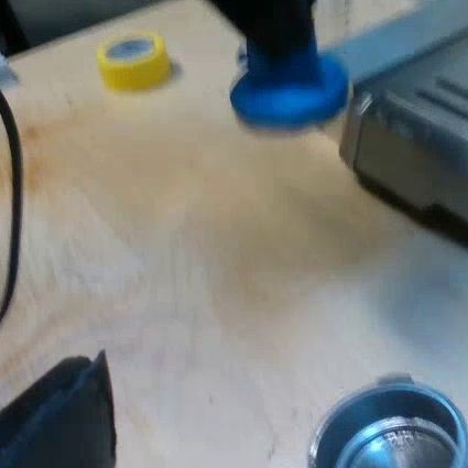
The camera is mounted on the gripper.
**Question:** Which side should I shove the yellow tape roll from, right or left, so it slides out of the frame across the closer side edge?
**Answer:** Right

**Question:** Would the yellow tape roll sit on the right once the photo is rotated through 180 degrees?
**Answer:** Yes

